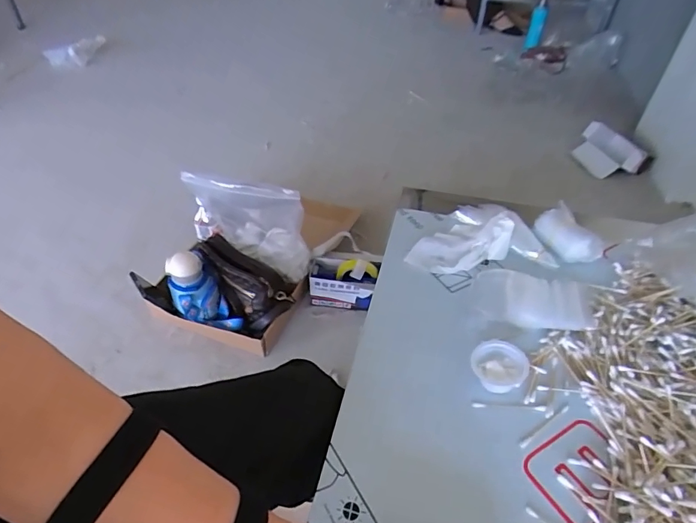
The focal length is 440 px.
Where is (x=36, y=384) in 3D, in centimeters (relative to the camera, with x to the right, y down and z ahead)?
(-16.7, 6.6, 23.8)

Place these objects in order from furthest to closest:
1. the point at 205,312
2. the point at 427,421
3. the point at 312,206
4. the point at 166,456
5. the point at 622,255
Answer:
the point at 312,206 → the point at 205,312 → the point at 622,255 → the point at 427,421 → the point at 166,456

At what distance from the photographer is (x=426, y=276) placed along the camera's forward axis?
1.879ft

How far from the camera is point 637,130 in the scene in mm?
1638

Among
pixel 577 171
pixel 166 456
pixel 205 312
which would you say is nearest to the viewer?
pixel 166 456

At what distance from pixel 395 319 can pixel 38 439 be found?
369 millimetres

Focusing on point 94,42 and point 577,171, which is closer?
point 577,171

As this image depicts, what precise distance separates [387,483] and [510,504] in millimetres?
105

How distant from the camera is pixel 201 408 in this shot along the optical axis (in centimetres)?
45.3

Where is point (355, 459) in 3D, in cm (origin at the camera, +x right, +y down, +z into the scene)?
(0.7, 18.2, 40.7)

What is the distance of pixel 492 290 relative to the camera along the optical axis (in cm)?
52.3

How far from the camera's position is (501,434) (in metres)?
0.422

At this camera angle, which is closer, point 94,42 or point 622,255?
point 622,255

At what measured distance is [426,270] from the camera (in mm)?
579

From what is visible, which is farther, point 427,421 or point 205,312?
point 205,312

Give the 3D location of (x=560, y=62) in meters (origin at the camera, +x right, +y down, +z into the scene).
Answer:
(1.043, -0.978, 2.176)

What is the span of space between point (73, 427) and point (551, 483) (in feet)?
1.225

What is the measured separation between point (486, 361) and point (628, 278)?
248 mm

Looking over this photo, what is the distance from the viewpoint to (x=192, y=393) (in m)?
0.446

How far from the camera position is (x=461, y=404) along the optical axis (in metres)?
0.444

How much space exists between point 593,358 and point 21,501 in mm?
498

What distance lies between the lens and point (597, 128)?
167.7cm

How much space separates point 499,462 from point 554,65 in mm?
2308
